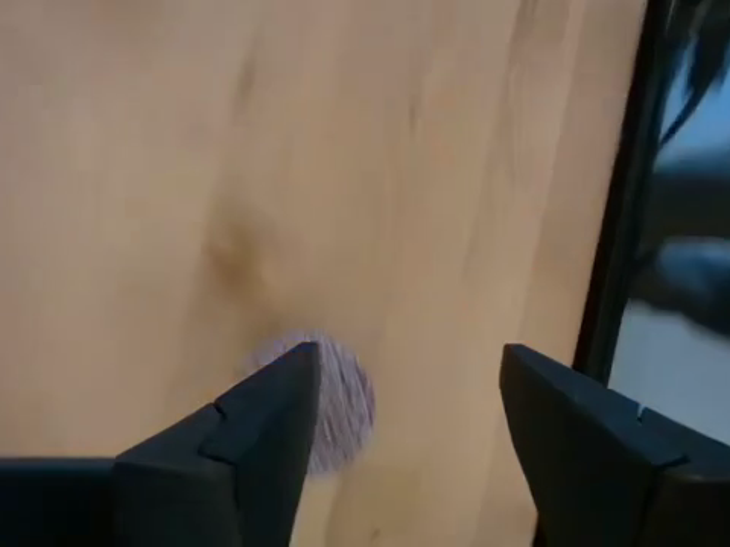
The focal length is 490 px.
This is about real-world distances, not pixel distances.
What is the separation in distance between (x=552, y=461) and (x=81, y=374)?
0.211 m

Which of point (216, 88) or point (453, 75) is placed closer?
point (216, 88)

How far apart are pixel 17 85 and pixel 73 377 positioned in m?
0.128

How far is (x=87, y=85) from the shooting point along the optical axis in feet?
0.706

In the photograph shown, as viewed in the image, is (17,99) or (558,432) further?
(17,99)

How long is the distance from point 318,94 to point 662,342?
0.971 feet

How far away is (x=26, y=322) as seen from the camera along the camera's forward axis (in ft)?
0.695

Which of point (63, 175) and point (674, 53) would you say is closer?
point (63, 175)

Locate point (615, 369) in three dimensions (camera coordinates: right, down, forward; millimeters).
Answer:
(169, 65, 331)

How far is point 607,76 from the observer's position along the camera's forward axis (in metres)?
0.311

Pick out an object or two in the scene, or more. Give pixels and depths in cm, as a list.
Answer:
- small purple ball (333,398): 22.1 cm

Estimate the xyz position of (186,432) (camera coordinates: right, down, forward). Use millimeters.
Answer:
(-24, 21, 65)

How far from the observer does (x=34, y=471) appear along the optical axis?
35mm

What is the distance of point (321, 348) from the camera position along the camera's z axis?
9.27 inches

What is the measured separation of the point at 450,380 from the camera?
0.930 feet

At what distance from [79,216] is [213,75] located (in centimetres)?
8.9

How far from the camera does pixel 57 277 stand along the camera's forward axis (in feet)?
0.705

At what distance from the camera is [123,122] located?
0.724ft
